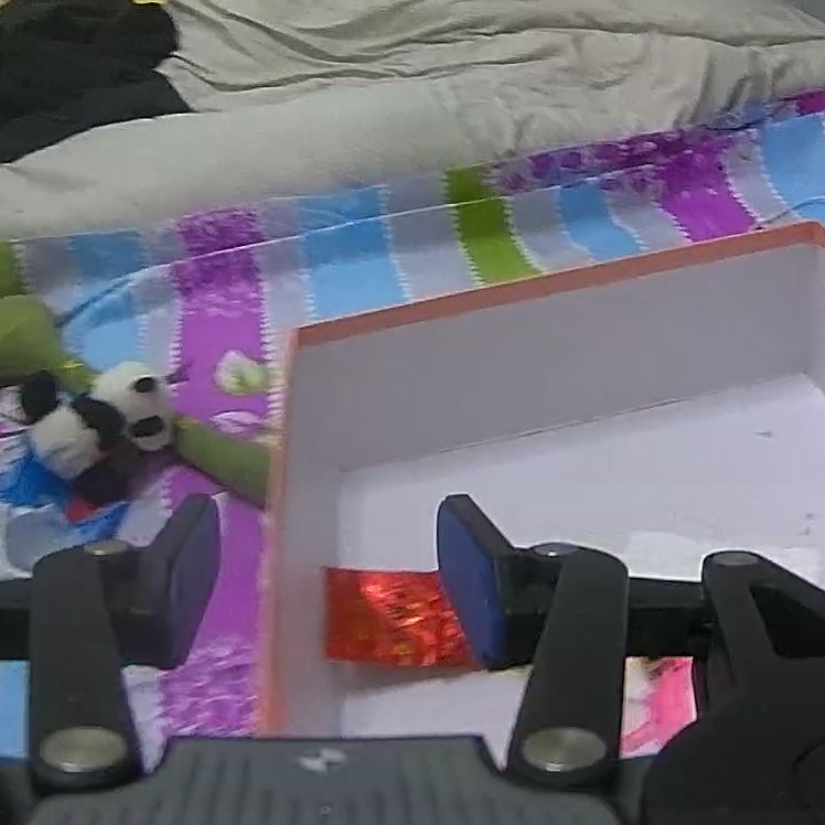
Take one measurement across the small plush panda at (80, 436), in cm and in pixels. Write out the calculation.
Real size ≈ 9.7 cm
Edge pixels: (31, 441), (171, 428)
Apparent size = √((171 - 31)² + (441 - 428)²) = 141 px
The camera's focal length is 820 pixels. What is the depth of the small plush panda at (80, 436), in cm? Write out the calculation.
Depth = focal length × real size / apparent size = 820 × 9.7 / 141 = 56.4 cm
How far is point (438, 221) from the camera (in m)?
0.72
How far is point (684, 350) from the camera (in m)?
0.48
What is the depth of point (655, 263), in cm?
45.0
